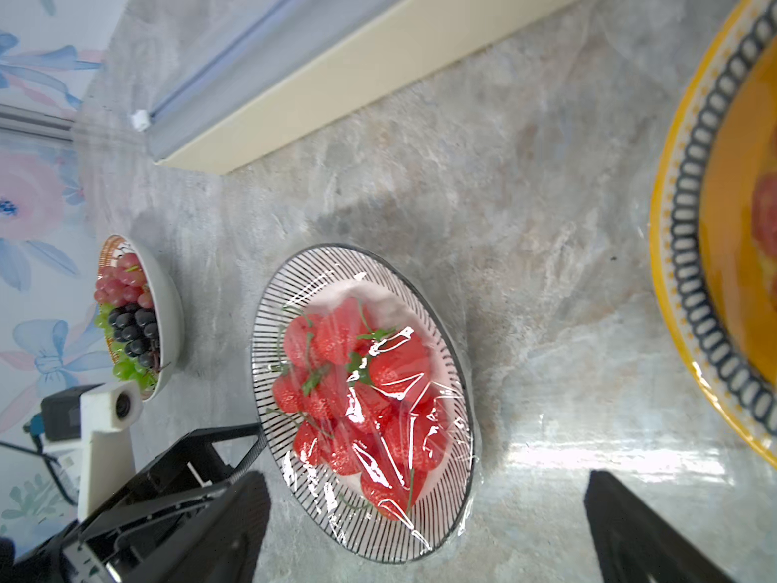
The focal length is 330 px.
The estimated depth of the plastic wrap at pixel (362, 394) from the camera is 21.6 cm.
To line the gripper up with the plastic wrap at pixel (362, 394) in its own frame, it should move 4.7 cm left and 6.0 cm down.
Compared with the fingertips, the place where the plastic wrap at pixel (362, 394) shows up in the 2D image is higher.
